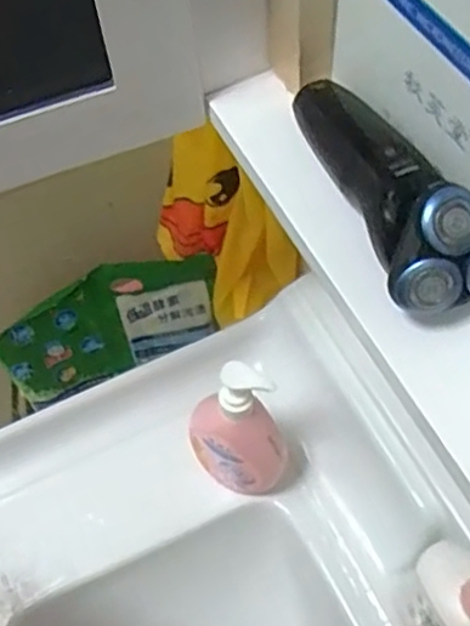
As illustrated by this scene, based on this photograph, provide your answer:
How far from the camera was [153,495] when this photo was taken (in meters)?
0.69

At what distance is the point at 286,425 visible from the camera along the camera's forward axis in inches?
28.12

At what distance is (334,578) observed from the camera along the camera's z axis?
63.0 centimetres

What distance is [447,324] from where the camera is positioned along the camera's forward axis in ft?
1.15

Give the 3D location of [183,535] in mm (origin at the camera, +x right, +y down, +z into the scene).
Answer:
(-47, 203, 662)

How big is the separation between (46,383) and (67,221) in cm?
22.4

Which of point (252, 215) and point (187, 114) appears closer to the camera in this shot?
point (187, 114)

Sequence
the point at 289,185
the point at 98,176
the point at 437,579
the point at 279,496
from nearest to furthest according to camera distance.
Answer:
the point at 289,185 < the point at 437,579 < the point at 279,496 < the point at 98,176

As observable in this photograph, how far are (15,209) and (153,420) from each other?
0.35 metres

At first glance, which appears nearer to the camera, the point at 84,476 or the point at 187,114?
the point at 187,114

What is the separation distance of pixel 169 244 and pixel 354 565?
15.18 inches

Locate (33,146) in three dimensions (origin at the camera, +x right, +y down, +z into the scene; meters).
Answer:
(-0.115, -0.095, 0.403)

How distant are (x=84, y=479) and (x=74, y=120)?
393mm

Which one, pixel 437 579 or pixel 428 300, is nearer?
pixel 428 300

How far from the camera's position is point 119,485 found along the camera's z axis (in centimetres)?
68.7

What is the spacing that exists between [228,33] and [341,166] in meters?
0.11

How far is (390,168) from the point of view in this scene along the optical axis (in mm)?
339

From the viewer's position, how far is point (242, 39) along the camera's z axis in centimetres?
41.0

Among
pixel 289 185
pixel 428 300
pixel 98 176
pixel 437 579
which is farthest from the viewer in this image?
pixel 98 176

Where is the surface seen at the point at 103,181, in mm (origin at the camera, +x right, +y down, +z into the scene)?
(-164, -165, 889)

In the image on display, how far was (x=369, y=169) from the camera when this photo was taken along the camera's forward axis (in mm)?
345

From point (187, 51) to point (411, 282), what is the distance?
0.620 feet

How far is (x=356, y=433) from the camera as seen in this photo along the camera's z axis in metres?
0.69
